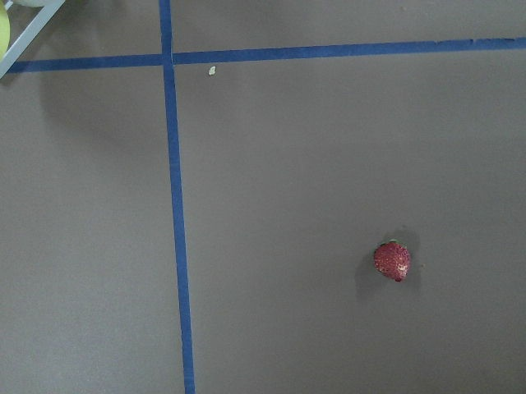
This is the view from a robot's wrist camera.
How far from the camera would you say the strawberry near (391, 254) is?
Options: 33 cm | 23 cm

33 cm

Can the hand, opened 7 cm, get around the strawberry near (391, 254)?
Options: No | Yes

Yes

